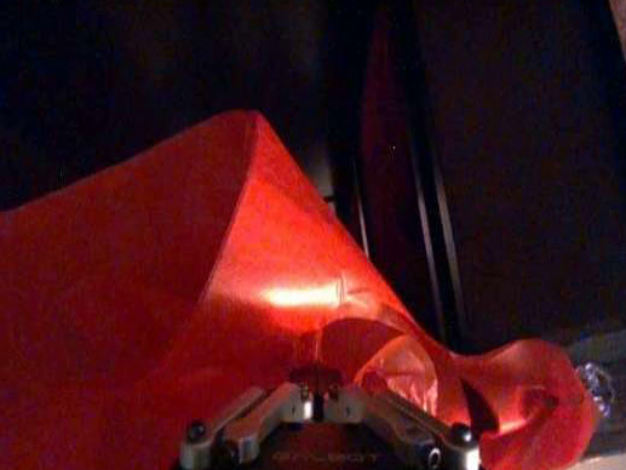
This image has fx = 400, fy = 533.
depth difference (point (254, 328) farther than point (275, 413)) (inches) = 1.5
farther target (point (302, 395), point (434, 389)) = point (434, 389)
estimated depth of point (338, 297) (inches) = 8.1
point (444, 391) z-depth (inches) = 8.1
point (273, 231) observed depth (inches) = 7.6
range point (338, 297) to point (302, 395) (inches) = 1.9
